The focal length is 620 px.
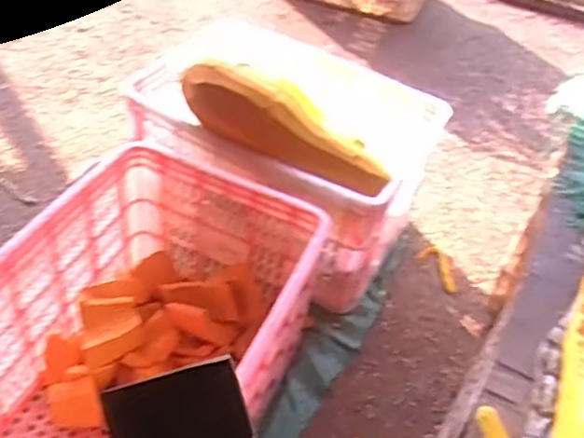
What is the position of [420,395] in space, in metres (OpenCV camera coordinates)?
(0.210, 0.289, 1.019)

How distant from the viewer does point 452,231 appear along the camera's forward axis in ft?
4.36

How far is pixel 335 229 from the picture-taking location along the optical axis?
3.295 feet

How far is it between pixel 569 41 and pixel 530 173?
95.4 cm

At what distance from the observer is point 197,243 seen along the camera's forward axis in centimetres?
106.5

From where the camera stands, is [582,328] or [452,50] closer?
[582,328]

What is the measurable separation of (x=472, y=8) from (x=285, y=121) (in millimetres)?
1693

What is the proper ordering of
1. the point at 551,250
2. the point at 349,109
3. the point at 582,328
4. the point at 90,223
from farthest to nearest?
the point at 349,109
the point at 90,223
the point at 551,250
the point at 582,328

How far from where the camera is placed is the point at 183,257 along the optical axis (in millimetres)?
1100

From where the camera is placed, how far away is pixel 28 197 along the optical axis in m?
1.25

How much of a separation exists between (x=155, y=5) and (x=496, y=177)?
4.083ft

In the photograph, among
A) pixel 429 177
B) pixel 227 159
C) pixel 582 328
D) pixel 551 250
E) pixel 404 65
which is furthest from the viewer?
pixel 404 65

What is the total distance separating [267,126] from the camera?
99.1 centimetres

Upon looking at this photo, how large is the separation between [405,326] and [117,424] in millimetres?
875

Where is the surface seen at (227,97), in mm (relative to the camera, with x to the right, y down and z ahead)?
(-104, -196, 1003)

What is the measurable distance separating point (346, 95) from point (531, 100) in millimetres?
822

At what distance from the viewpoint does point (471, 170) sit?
148.7 centimetres

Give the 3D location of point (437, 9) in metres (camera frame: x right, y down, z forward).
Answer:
(0.521, -0.753, 2.241)

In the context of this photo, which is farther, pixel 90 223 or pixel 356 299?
pixel 356 299

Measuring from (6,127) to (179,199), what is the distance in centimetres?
64.7

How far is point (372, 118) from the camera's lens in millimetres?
1260

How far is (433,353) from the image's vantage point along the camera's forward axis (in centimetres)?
108.0

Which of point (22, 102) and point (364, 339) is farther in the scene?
point (22, 102)
